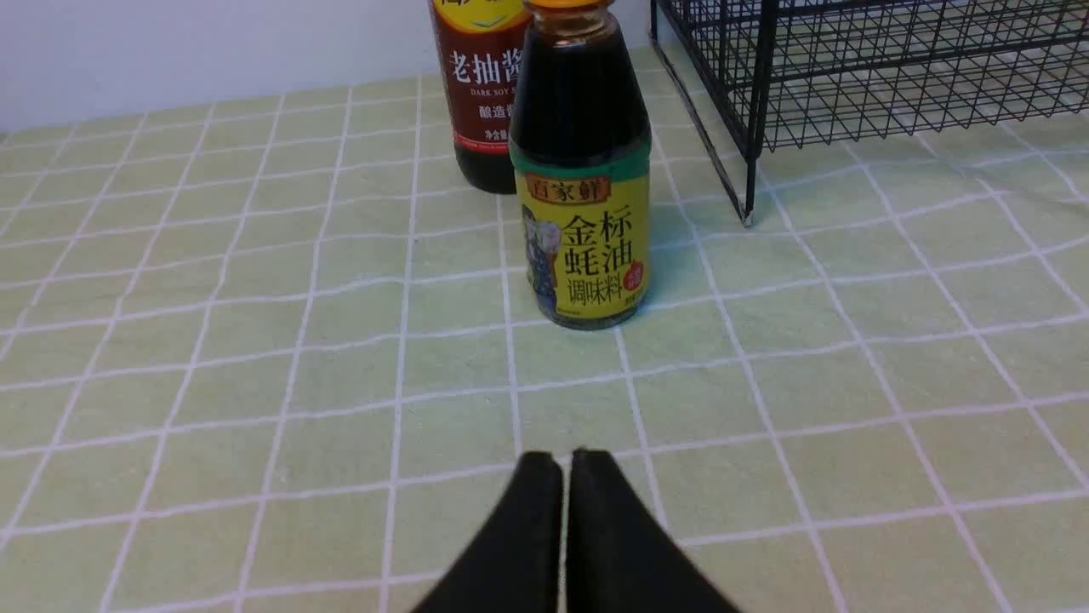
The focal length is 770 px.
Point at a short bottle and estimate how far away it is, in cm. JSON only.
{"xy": [583, 187], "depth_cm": 28.7}
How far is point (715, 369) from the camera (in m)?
0.312
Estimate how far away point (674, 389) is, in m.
0.306
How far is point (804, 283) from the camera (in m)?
0.346
